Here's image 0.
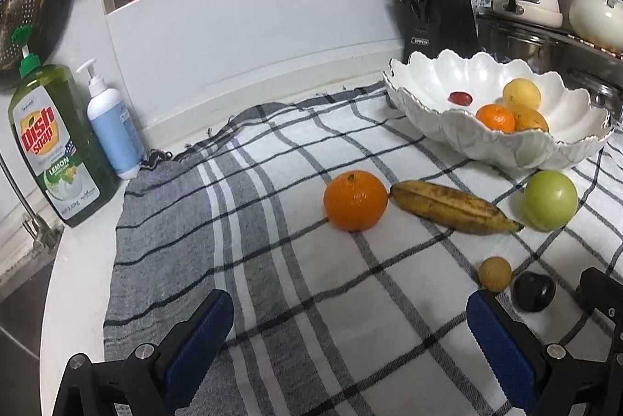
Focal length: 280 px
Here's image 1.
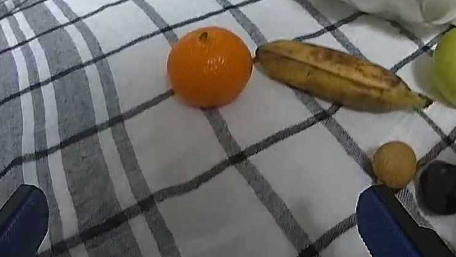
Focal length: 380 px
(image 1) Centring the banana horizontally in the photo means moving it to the left.
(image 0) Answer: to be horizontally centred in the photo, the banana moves left.
